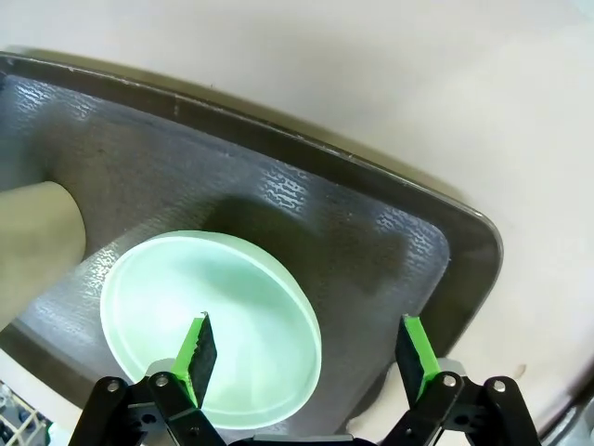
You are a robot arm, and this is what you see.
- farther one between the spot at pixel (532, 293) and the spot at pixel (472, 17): spot at pixel (532, 293)
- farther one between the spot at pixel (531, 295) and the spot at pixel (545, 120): spot at pixel (531, 295)
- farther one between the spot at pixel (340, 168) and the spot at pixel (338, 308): spot at pixel (338, 308)
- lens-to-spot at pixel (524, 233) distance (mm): 171
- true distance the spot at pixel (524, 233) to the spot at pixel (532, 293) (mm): 44
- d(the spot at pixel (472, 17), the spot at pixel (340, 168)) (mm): 113
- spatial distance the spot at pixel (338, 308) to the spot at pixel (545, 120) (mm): 166
